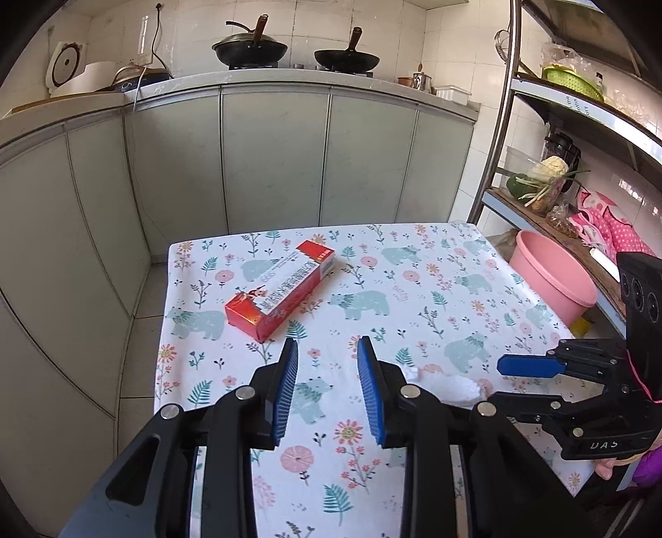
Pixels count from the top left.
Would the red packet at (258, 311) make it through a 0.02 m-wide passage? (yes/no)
no

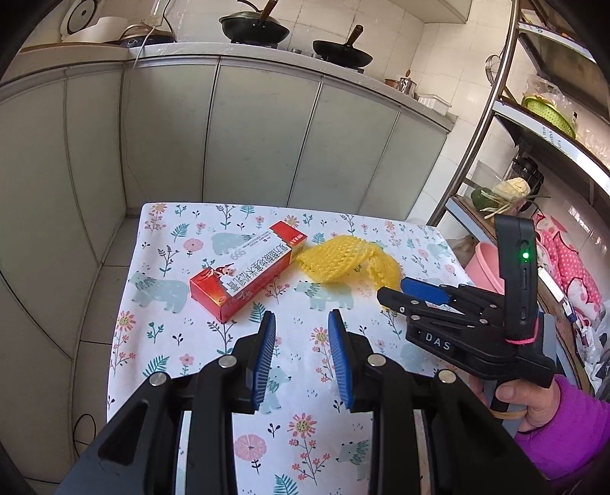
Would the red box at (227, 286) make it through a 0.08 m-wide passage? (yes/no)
yes

